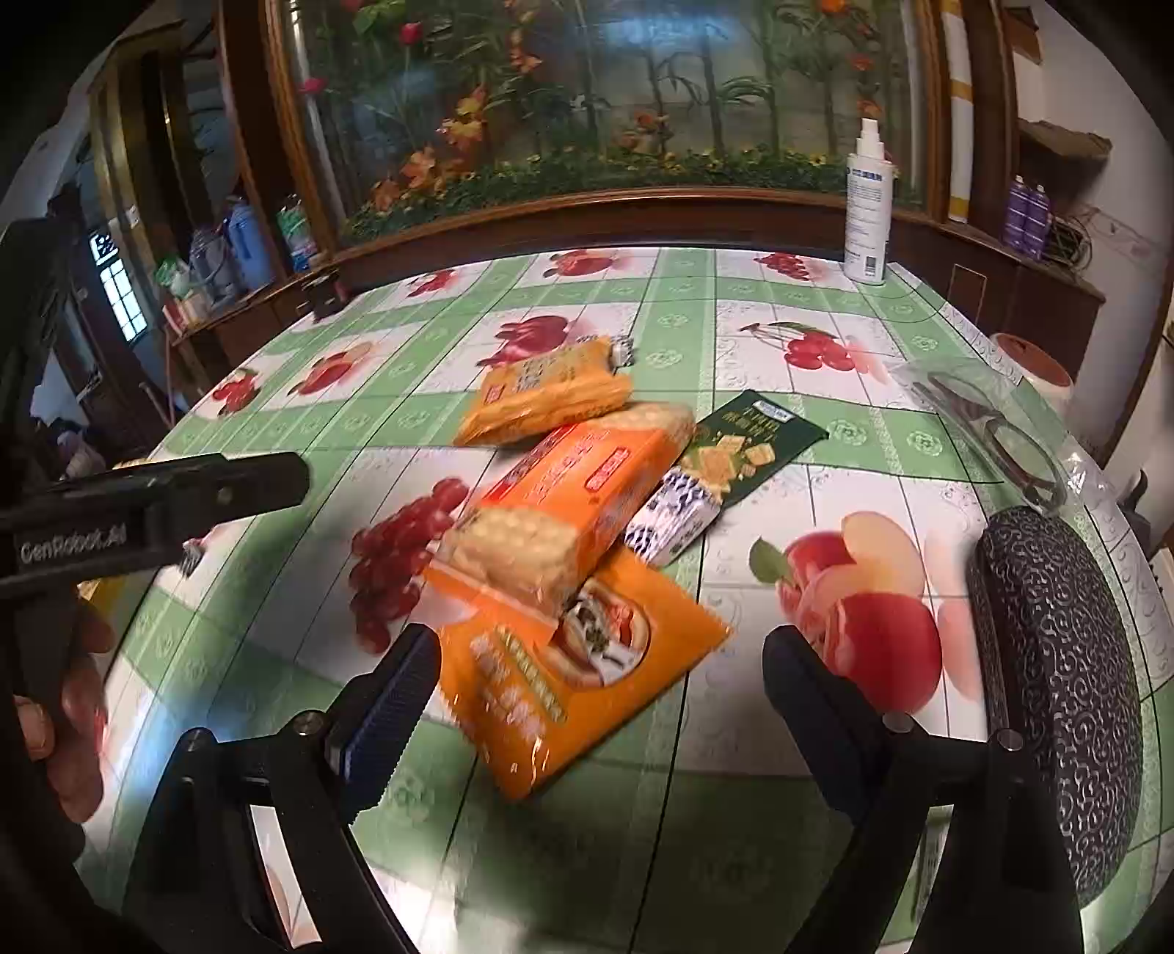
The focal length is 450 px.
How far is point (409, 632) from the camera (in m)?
0.100
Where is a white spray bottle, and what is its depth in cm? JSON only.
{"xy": [870, 173], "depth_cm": 26.3}
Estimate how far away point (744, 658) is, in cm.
13.5
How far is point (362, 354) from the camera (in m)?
0.361
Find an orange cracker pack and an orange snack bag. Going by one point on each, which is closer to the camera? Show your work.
Orange cracker pack: pixel (532, 687), depth ≈ 12.4 cm
Orange snack bag: pixel (564, 385), depth ≈ 18.8 cm
Comparison: 12.4 < 18.8
Closer to the camera: orange cracker pack
